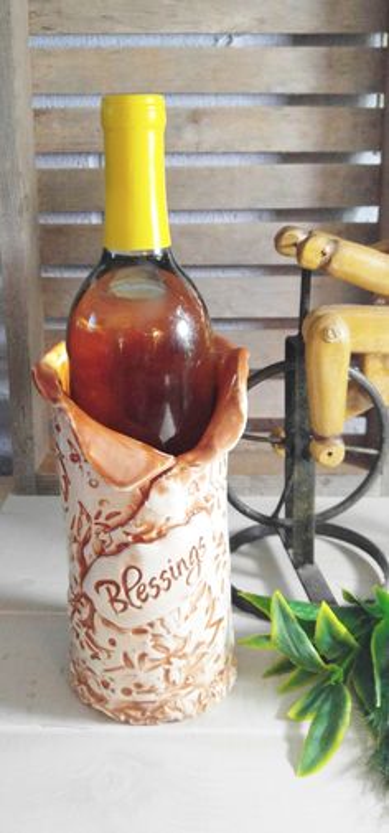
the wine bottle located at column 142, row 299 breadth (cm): 6
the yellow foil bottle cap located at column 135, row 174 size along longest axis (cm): 7
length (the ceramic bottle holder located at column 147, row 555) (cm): 19
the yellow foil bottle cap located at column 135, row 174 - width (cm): 3
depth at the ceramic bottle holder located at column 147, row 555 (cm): 62
